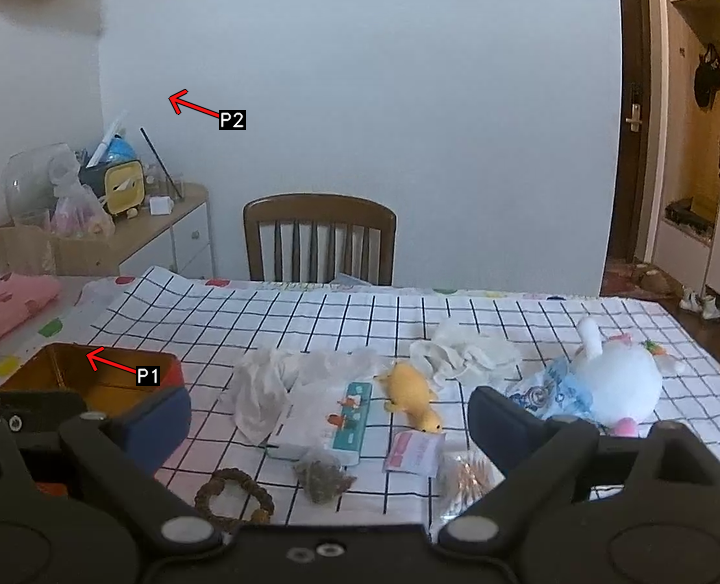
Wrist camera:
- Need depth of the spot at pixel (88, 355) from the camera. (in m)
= 0.488
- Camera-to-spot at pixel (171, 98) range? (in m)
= 1.304
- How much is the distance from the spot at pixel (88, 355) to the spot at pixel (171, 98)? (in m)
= 1.083
